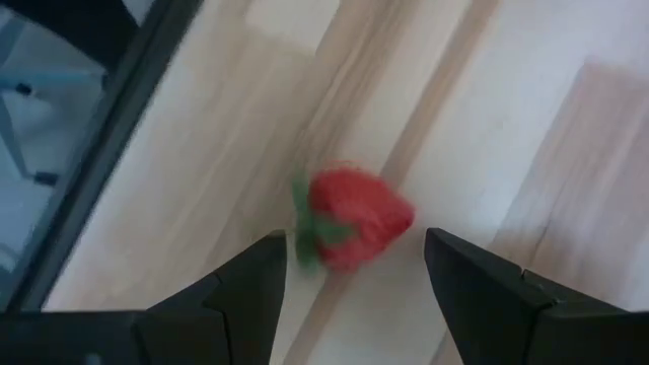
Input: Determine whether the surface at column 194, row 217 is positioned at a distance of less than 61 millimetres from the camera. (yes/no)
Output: no
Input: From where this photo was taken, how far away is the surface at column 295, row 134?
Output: From the viewpoint of this photo, the surface at column 295, row 134 is 122 millimetres away.
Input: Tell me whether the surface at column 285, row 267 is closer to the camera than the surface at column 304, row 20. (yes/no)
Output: yes
